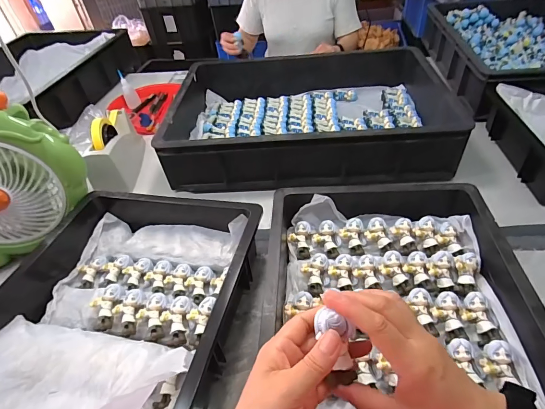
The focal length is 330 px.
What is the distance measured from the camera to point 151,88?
1036mm

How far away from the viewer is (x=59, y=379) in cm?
37.8

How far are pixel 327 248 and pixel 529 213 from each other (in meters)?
0.384

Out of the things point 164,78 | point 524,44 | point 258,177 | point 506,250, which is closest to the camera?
point 506,250

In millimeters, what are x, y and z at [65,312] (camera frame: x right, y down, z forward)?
(-293, 154, 478)

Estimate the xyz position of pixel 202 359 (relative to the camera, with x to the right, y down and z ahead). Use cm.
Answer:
(-7.3, 16.2, 34.5)

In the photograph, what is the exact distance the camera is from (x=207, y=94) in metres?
0.937

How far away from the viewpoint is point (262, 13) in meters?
1.222

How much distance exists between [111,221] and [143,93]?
0.568 metres

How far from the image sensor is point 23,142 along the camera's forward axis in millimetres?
493

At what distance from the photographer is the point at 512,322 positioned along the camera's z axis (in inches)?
14.86

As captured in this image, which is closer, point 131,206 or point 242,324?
point 242,324

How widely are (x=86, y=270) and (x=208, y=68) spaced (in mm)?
591

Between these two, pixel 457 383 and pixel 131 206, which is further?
pixel 131 206

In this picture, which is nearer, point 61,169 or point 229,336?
point 229,336

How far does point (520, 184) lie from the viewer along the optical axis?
1.972 feet

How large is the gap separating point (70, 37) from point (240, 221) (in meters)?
1.158

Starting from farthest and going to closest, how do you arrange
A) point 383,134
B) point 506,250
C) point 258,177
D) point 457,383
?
point 258,177 > point 383,134 > point 506,250 > point 457,383

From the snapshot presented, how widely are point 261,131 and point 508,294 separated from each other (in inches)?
22.55

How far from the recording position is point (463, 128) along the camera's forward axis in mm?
579

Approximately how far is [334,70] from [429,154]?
404mm

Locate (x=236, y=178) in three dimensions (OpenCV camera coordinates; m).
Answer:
(-0.069, -0.050, 0.653)

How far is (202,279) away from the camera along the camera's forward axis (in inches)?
19.59
